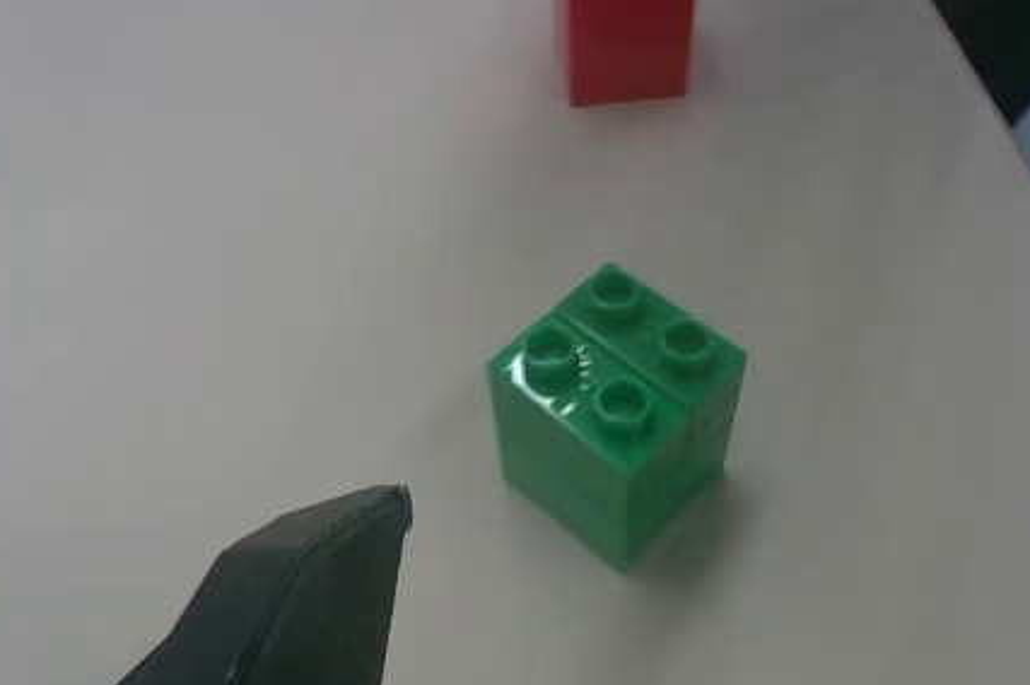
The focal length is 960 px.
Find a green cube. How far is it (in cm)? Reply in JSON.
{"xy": [618, 391], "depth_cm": 15.3}
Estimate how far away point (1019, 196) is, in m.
0.221
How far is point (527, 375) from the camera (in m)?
0.155
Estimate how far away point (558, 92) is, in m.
0.243
